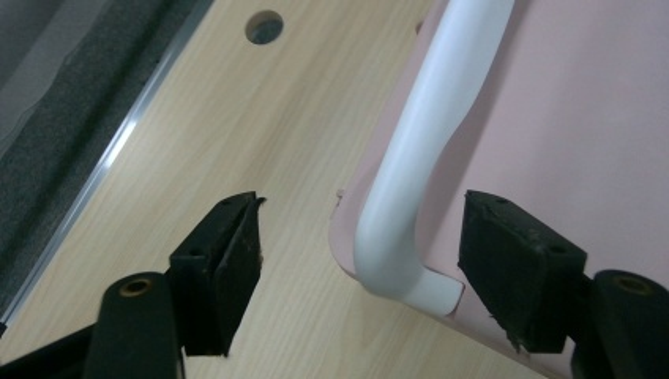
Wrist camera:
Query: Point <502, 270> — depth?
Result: It's 8.2 centimeters away.
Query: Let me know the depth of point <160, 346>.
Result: Close to 5.3 centimeters.
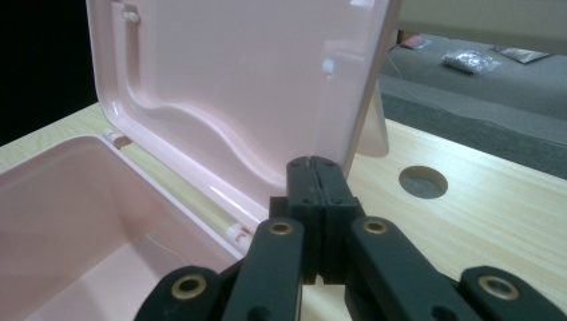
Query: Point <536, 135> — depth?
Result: It's 123.9 centimeters away.
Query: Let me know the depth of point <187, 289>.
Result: Close to 5.7 centimeters.
